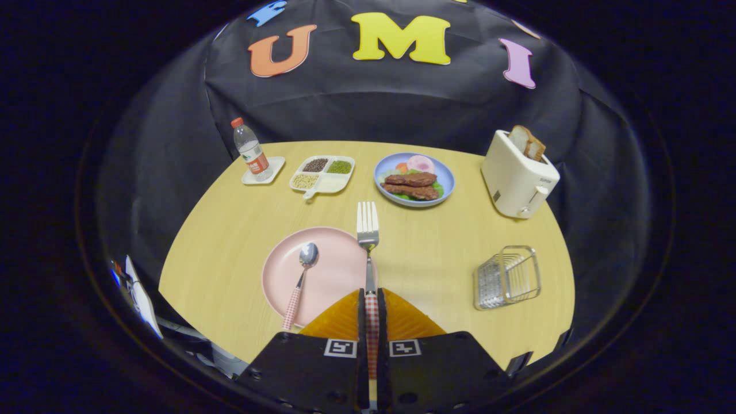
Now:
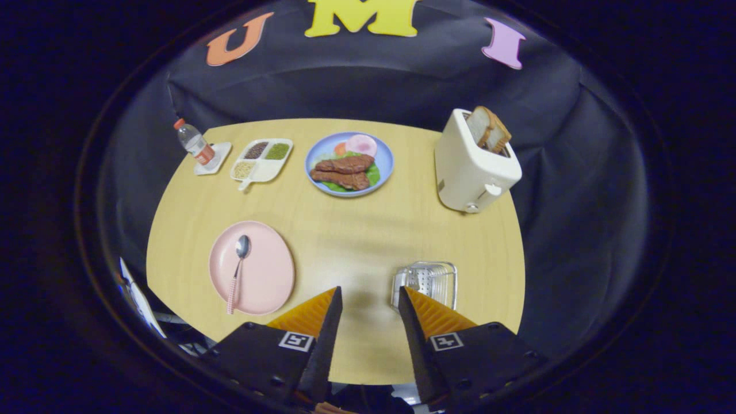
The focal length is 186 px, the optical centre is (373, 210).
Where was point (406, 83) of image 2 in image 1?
[447, 110]
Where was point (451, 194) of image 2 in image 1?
[506, 201]
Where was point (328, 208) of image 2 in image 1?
[402, 218]
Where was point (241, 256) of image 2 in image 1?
[307, 265]
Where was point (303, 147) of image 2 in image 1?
[366, 164]
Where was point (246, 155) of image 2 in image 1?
[305, 169]
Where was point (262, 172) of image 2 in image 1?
[327, 184]
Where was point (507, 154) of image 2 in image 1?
[545, 162]
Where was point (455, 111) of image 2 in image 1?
[498, 132]
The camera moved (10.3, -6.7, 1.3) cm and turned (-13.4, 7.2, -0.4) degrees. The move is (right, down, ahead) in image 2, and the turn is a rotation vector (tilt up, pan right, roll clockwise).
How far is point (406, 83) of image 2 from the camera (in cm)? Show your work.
Same point in image 1: (447, 110)
Lens distortion: too large to triangulate
Estimated depth ≈ 44.6 cm
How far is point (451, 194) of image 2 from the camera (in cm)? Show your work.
Same point in image 1: (506, 201)
Lens distortion: too large to triangulate
Estimated depth ≈ 35.1 cm
